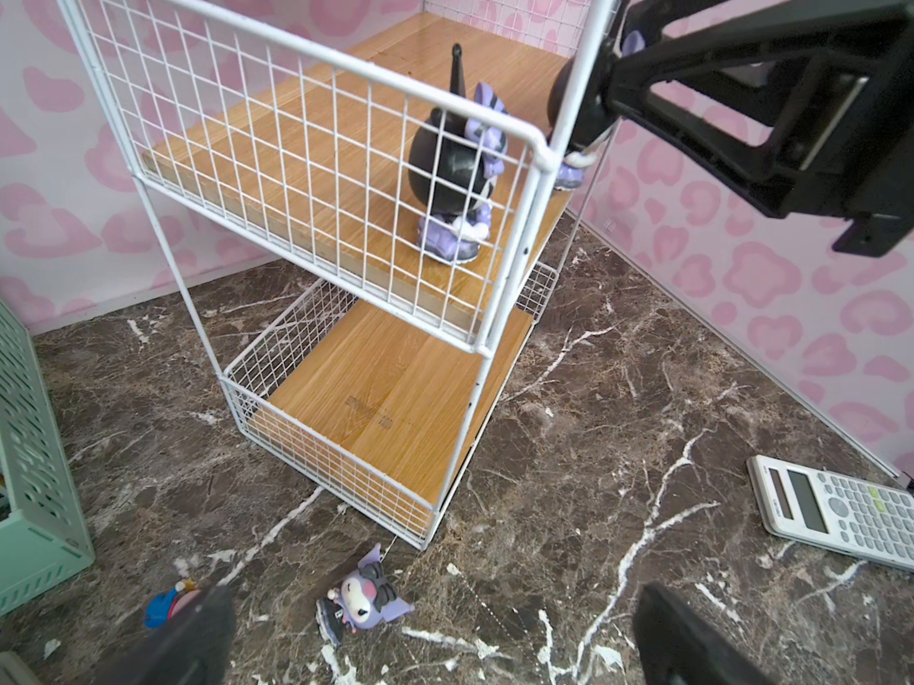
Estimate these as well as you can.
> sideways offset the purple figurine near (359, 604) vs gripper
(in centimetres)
left by 5.1 centimetres
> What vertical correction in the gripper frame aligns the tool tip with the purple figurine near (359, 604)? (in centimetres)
down by 18.4 centimetres
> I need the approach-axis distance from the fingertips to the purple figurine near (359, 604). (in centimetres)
13.0 centimetres
